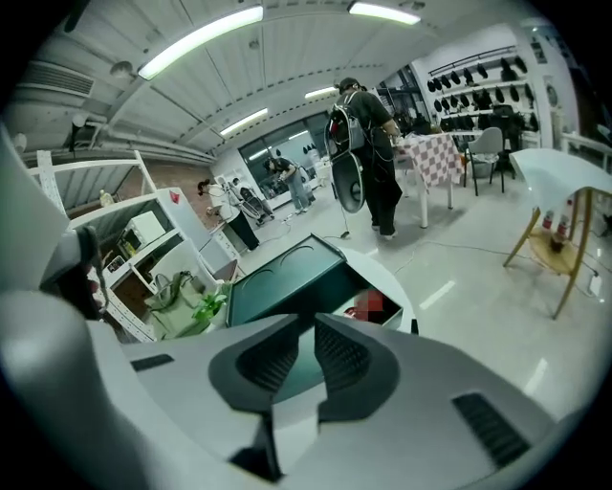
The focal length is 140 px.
So which is further, the spot at (273, 233) or the spot at (381, 218)? Answer in a sentence. Answer: Seen from the camera, of the spot at (273, 233) and the spot at (381, 218) the further one is the spot at (273, 233).
How much is the distance from the spot at (381, 218) to the spot at (198, 152)? Answer in a sentence. Answer: The actual distance between the spot at (381, 218) and the spot at (198, 152) is close to 13.7ft.
How much more distant than the spot at (404, 179) is the spot at (274, 200)? Answer in a sentence. Answer: From the camera, the spot at (274, 200) is more distant than the spot at (404, 179) by 9.3ft.
How far away from the viewer does the spot at (239, 296) sit? Answer in a sentence. Answer: The z-distance from the camera to the spot at (239, 296) is 0.9ft.
Estimate the distance from the camera to the spot at (198, 152). Answer in a sentence. Answer: The spot at (198, 152) has a depth from the camera of 9.0ft.
Can you tell how far the spot at (237, 321) is from the camera? Answer in a sentence. Answer: The distance between the camera and the spot at (237, 321) comes out to 0.7ft.
Measure how far the spot at (404, 179) and the spot at (239, 296) are from each other. Answer in a sentence. Answer: distance from the spot at (404, 179) to the spot at (239, 296) is roughly 7.5ft
